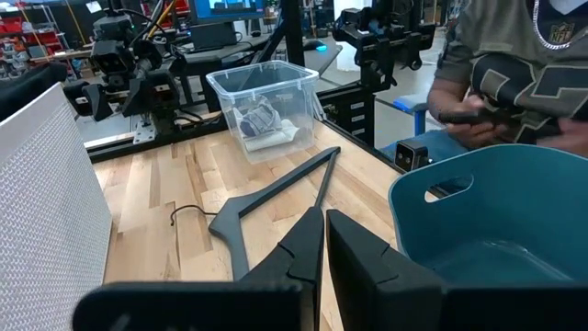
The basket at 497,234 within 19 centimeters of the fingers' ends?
no

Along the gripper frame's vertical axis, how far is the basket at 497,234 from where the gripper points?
down by 14.1 centimeters

